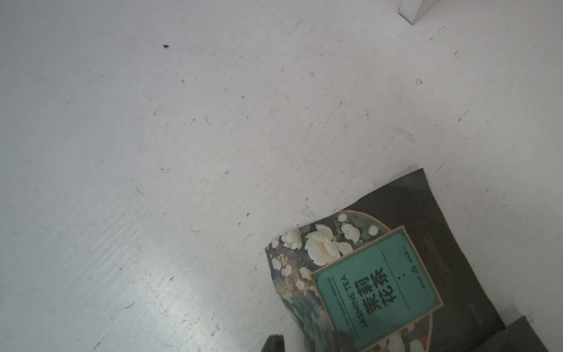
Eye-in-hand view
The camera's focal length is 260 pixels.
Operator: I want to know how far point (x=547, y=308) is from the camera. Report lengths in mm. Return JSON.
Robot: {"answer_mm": 110}
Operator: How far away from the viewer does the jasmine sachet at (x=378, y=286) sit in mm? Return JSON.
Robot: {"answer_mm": 112}
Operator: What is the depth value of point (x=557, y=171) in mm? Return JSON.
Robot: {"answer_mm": 129}
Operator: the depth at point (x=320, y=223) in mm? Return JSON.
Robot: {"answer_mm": 122}
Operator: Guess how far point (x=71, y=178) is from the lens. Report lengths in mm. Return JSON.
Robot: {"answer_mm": 133}
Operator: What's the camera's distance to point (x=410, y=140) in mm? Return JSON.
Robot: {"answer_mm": 136}
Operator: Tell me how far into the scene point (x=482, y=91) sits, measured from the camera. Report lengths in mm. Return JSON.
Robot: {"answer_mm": 144}
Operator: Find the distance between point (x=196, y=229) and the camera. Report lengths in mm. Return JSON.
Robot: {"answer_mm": 124}
